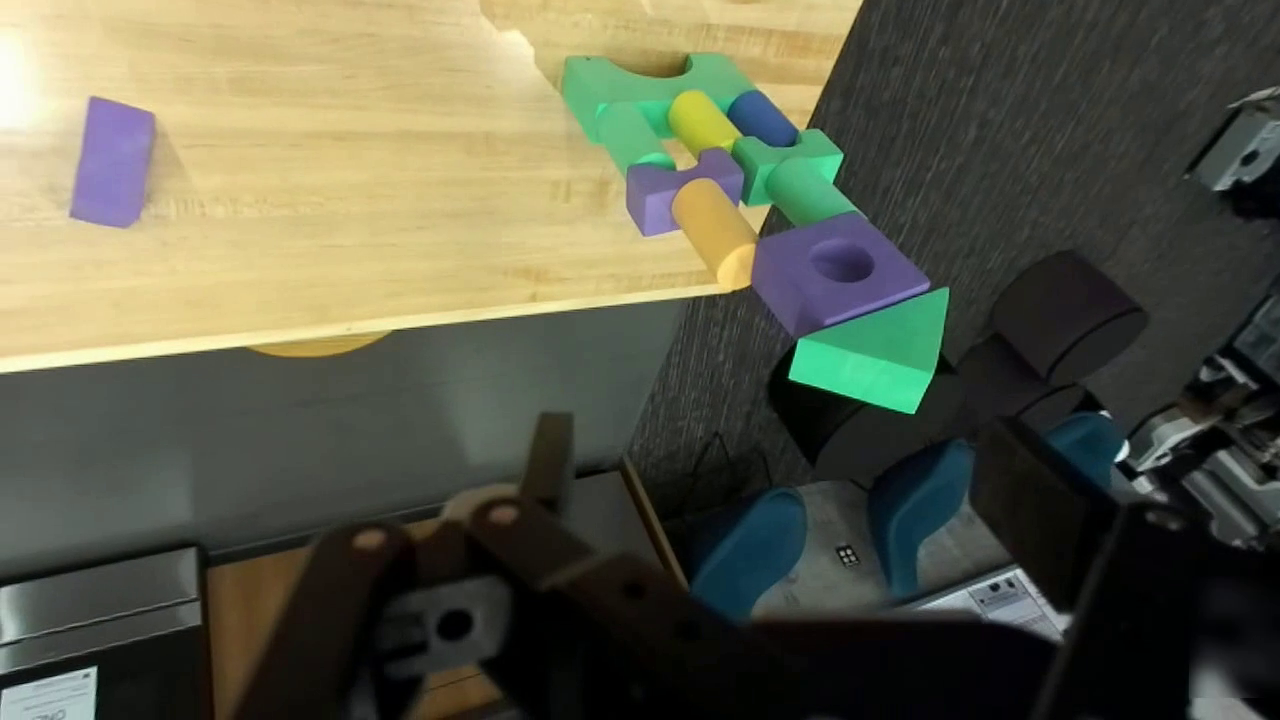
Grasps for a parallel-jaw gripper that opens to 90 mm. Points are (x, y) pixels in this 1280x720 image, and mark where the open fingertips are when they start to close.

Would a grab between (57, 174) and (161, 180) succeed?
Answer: Yes

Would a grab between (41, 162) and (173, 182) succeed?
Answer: Yes

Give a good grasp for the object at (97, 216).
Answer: [[58, 164], [159, 187]]

